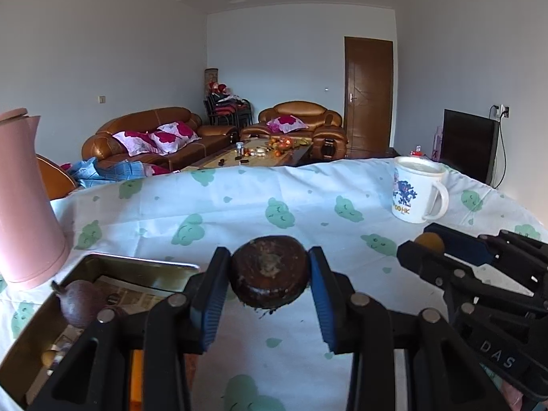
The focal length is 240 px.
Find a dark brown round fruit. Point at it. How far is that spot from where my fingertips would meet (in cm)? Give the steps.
Where the fingertips would meet: pixel (268, 255), depth: about 13.1 cm
Dark brown round fruit: pixel (270, 267), depth: about 10.4 cm
Ahead = object depth - fingertip depth = 10.4 - 13.1 = -2.7 cm
Right of the fingertips: about 0.1 cm
Down from the fingertips: about -0.1 cm
Total distance = sqrt(ahead^2 + right^2 + down^2) = sqrt((-2.7)^2 + 0.1^2 + (-0.1)^2) = 2.7 cm
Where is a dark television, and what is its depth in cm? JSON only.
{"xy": [469, 137], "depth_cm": 120.9}
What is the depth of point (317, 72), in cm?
387.0
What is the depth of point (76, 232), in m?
0.312
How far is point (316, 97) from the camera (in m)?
4.027
